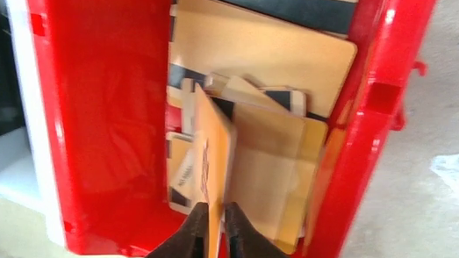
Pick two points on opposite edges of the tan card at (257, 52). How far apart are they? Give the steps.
Real size ≈ 8.4 cm
Edge pixels: (175, 25), (343, 81)
Apparent size = √((343 − 175)² + (81 − 25)²) = 177 px
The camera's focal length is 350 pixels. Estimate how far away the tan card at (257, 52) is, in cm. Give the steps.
Depth = focal length × real size ÷ apparent size = 350 × 8.4 ÷ 177 = 16.6 cm
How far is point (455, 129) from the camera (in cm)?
14.7
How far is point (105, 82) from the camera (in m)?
0.144
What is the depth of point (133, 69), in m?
0.157
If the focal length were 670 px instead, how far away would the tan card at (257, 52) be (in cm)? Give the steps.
Depth = focal length × real size ÷ apparent size = 670 × 8.4 ÷ 177 = 31.8 cm
